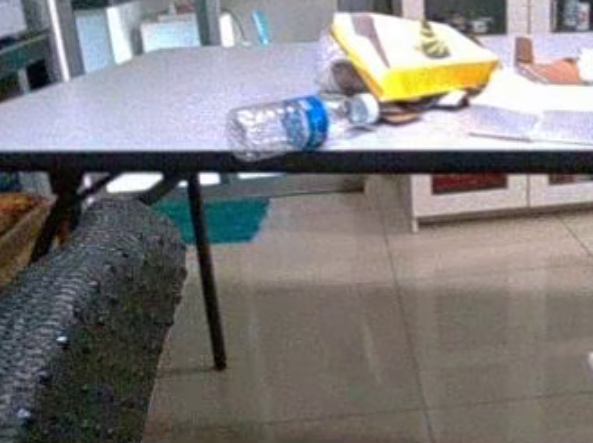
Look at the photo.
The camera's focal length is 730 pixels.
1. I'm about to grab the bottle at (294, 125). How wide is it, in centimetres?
4.8
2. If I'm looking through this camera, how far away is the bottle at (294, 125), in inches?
24.8
